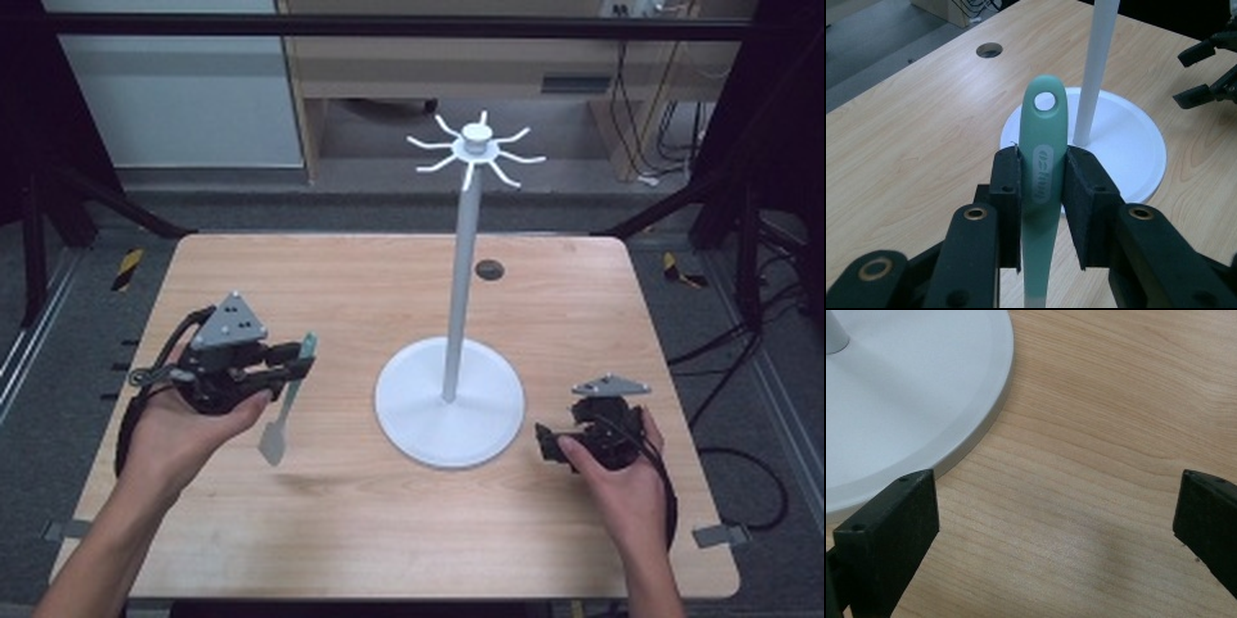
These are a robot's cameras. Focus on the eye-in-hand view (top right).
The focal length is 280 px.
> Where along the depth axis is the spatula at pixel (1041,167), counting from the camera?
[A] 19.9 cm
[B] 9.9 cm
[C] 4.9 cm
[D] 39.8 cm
[B] 9.9 cm
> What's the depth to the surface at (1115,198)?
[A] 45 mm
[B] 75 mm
[B] 75 mm
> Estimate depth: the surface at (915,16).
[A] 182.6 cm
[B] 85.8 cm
[A] 182.6 cm
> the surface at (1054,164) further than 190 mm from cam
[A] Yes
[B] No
[B] No
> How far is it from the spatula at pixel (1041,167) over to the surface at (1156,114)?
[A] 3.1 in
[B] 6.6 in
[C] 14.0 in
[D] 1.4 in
[C] 14.0 in
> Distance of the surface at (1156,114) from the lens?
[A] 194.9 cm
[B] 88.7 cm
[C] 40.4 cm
[C] 40.4 cm
